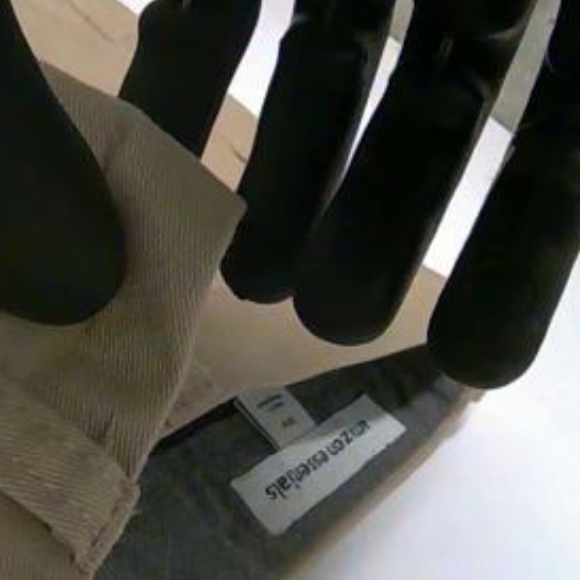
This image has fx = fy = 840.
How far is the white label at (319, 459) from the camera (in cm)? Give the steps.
Physical span ≈ 1.6 cm
Edges: (302, 437), (340, 485)
Span in the image = √((340 - 302)² + (485 - 437)²) = 61 px
Depth = focal length × physical span / span in the image = 840 × 1.6 / 61 = 22.0 cm
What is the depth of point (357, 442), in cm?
23.7
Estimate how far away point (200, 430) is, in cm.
21.1
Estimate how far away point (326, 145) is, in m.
0.140
